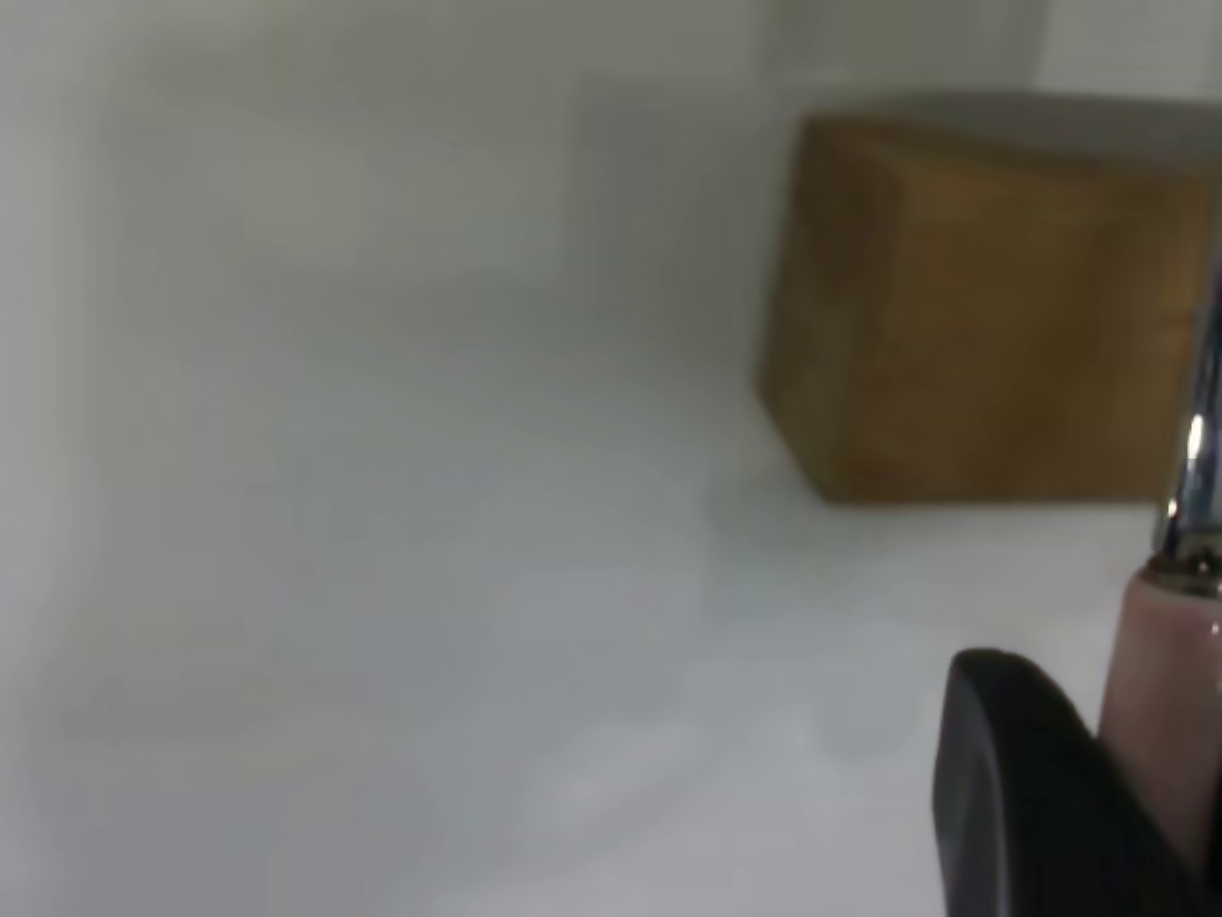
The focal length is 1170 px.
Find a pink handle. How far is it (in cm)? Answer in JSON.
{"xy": [1169, 709], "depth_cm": 9.7}
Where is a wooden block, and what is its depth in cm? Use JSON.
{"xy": [974, 308], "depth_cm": 11.4}
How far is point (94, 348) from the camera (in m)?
0.130
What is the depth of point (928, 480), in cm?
12.1
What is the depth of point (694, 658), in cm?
16.0
